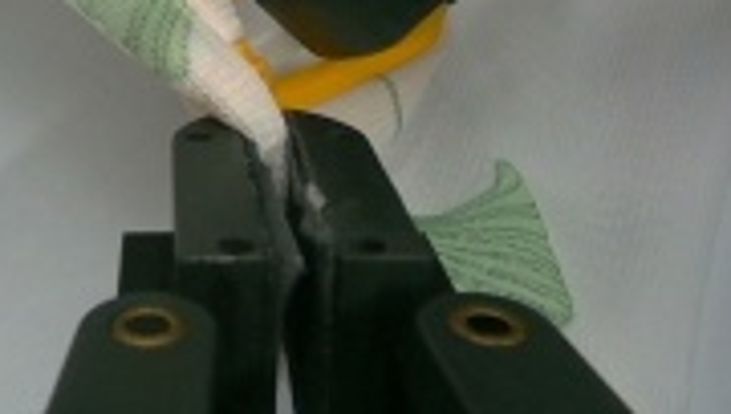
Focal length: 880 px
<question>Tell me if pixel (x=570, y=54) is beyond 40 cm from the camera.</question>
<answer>No.</answer>
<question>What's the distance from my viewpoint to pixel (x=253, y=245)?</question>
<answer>7.8 cm.</answer>
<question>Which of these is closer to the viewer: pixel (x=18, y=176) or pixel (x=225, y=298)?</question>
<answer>Pixel (x=225, y=298).</answer>
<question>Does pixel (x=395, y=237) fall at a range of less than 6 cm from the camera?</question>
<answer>No.</answer>
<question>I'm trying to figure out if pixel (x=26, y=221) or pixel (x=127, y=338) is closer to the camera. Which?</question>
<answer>Pixel (x=127, y=338).</answer>
